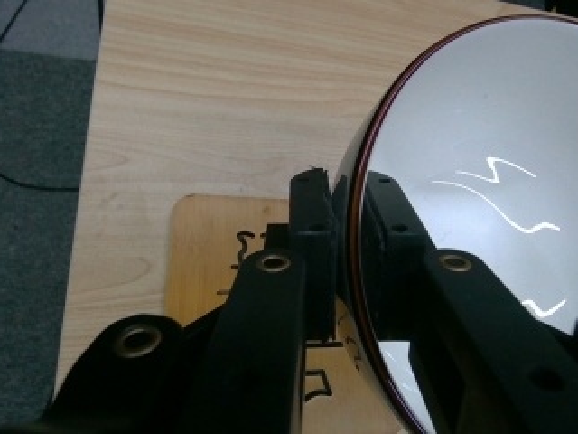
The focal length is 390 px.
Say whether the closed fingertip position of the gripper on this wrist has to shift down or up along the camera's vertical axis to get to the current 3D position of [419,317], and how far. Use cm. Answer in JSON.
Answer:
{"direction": "down", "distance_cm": 2.5}

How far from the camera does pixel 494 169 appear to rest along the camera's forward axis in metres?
0.16

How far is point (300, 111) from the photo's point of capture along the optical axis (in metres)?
0.28

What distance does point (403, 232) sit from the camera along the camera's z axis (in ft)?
0.27

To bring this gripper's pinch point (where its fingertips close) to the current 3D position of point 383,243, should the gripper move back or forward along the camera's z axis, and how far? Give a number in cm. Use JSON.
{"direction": "back", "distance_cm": 2.5}

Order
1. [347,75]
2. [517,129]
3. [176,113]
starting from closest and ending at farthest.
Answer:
[517,129]
[176,113]
[347,75]

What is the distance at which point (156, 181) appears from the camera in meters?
0.24

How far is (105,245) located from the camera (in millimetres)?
229

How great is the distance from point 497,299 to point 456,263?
0.01 m

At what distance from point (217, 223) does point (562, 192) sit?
0.590 feet

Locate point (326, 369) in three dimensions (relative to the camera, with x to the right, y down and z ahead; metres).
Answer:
(0.022, 0.090, 0.229)

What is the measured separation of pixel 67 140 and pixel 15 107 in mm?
128

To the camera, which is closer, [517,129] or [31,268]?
[517,129]

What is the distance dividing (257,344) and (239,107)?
0.23 m

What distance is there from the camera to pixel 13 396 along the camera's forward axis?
770 millimetres

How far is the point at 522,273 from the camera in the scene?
15.9cm

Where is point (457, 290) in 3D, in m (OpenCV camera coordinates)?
(0.030, 0.013, 0.067)

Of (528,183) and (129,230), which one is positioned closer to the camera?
(528,183)

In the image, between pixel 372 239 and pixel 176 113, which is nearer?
pixel 372 239

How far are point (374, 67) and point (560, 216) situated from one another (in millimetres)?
188

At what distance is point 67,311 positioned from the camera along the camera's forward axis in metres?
0.22

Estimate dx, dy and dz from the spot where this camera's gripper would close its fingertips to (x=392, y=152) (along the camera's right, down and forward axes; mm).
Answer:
(26, -19, 36)

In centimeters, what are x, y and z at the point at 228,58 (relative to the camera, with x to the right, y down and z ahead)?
(-4.1, -11.0, 27.6)

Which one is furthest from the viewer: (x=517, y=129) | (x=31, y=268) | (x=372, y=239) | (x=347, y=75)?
(x=31, y=268)

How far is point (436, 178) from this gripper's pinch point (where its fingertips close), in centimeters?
7.0

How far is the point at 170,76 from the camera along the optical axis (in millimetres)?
264

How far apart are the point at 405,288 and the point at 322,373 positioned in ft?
0.54
